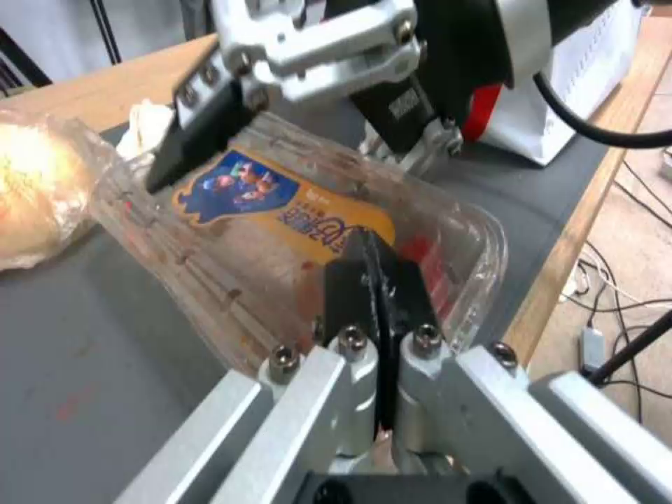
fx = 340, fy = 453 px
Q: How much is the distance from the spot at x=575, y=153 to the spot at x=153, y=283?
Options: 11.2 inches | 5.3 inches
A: 11.2 inches
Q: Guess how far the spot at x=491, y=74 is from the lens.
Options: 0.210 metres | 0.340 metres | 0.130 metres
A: 0.130 metres
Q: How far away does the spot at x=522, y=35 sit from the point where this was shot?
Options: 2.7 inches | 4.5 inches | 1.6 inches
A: 4.5 inches
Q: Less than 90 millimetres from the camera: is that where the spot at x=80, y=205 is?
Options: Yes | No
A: No
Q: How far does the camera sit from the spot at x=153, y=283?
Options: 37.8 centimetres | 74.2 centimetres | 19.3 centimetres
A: 19.3 centimetres
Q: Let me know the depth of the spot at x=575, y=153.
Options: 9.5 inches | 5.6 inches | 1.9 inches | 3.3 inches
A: 9.5 inches
